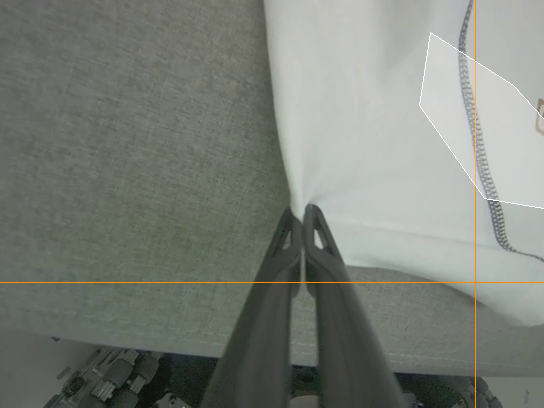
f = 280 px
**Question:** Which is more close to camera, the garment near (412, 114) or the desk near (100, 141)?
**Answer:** desk

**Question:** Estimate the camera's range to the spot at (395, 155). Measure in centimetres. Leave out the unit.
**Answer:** 12.9

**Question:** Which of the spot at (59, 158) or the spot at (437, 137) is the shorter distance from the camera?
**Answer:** spot at (59, 158)

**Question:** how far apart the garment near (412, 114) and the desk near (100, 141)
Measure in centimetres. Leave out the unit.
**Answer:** 13.3

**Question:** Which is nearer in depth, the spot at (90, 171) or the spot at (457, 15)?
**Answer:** spot at (90, 171)

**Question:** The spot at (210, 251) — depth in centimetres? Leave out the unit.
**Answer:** 11.4

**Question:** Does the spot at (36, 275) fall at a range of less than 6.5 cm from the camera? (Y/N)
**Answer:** N

